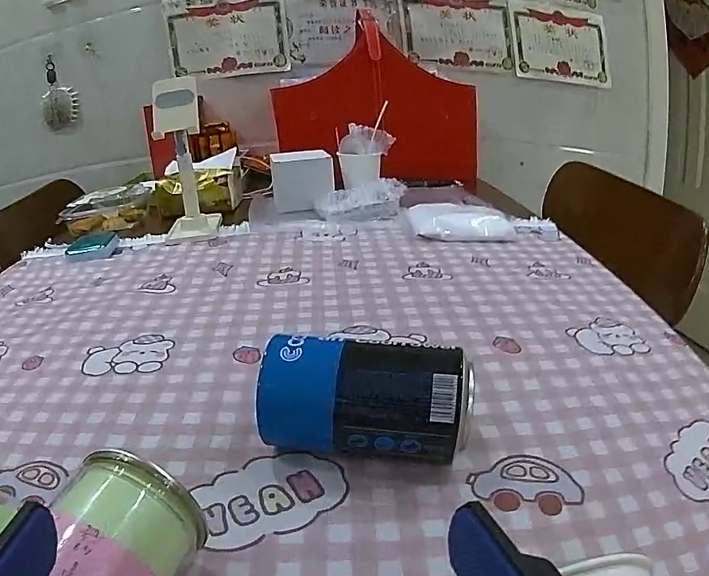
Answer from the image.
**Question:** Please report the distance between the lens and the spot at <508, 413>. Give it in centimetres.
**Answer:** Approximately 31.0 centimetres.

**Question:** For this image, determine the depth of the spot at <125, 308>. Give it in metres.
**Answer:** Depth: 0.463 metres.

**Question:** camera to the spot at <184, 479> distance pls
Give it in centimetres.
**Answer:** Depth: 25.1 centimetres.

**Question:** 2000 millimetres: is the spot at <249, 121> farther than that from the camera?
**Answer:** No

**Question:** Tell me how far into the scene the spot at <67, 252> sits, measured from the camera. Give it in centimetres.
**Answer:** It's roughly 60.0 centimetres from the lens.

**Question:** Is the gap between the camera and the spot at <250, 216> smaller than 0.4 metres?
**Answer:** No

